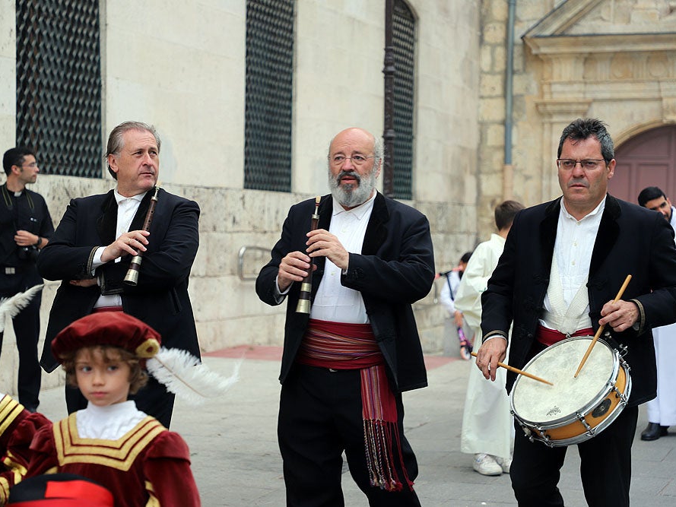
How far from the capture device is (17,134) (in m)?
9.42

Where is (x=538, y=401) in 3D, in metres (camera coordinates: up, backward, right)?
(-0.53, -4.01, 0.72)

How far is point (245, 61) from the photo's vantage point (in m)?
12.7

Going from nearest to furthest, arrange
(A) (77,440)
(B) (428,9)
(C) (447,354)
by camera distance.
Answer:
(A) (77,440)
(C) (447,354)
(B) (428,9)

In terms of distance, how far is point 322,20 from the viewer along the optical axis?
14.3 meters

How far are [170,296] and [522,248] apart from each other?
1.45 metres

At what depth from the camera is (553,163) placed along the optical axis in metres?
19.1

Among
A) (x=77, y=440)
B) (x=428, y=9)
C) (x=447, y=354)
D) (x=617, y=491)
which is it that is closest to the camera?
(x=77, y=440)

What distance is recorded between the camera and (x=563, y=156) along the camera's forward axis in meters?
4.21

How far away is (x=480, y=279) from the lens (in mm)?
6882

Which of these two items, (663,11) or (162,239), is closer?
(162,239)

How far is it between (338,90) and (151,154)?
33.8 feet

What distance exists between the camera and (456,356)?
13066 millimetres

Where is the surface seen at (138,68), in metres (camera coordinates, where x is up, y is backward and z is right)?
(1.81, -10.85, -1.95)

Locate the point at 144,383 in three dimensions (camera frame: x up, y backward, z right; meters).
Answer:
(-0.37, -3.20, -0.56)

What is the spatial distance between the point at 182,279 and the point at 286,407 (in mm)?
708

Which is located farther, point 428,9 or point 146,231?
point 428,9

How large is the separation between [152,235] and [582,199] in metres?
1.74

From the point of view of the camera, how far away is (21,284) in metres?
8.13

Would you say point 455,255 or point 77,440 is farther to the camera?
point 455,255

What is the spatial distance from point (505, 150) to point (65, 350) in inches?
664

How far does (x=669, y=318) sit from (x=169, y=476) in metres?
2.02

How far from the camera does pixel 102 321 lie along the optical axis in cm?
302
